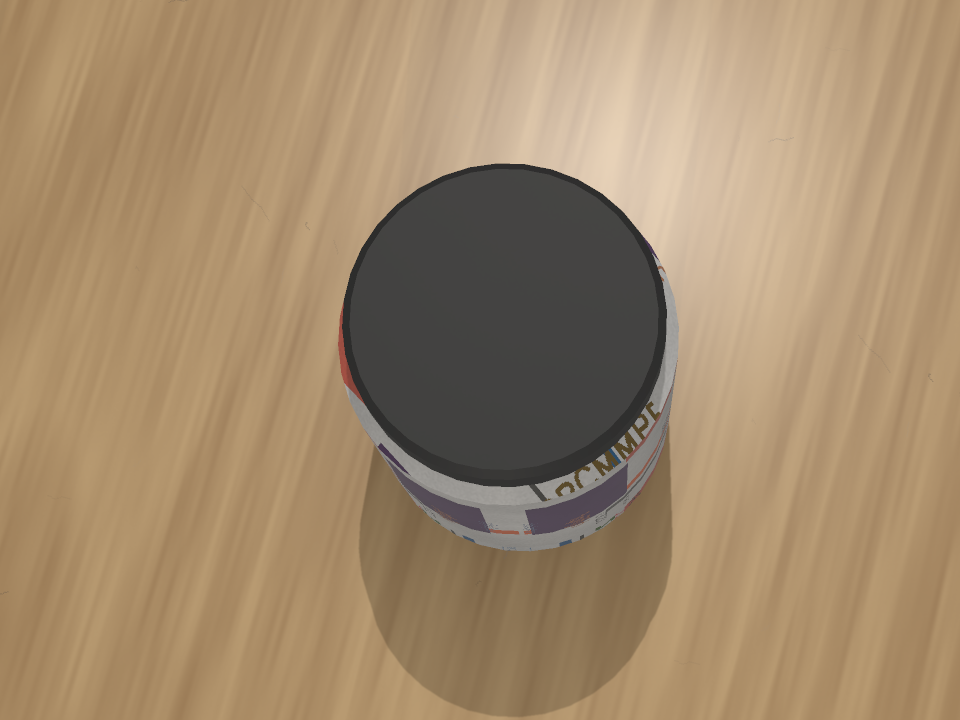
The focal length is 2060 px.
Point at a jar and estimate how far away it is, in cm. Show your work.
Location: (512, 354)
Edges: (376, 447), (658, 259)
Size in pixels = sqrt((658 - 376)^2 + (447 - 259)^2) = 339 px
Actual size: about 8.1 cm
Depth = focal length * actual size / size in pixels = 2060 * 8.1 / 339 = 49.2 cm
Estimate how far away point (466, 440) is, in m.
0.473
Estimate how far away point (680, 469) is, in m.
0.587
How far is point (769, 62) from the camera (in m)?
0.611
